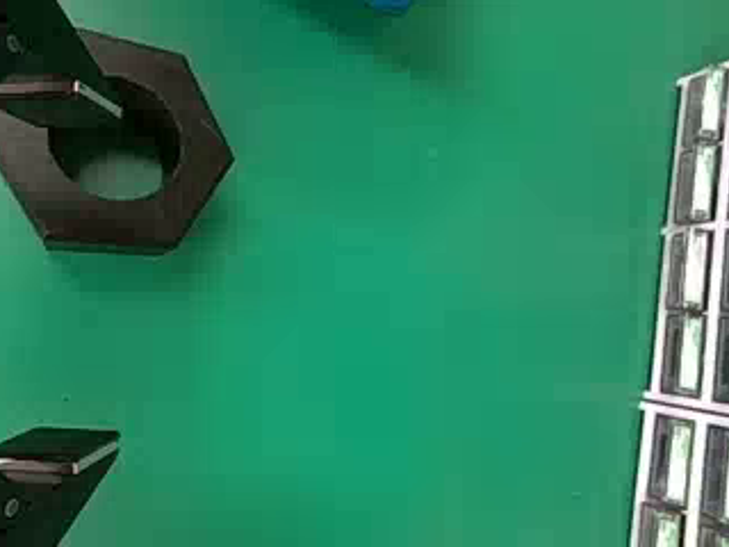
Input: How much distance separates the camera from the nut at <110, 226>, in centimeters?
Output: ~18.8 cm.
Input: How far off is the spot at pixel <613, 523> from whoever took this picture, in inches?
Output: ~17.3 in.
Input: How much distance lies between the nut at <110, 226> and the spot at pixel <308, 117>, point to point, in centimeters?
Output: ~14.1 cm.
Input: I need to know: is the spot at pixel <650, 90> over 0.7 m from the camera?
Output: No.
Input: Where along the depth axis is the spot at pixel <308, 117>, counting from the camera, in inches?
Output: ~11.3 in.
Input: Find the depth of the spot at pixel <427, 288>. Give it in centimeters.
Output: ~33.2 cm.
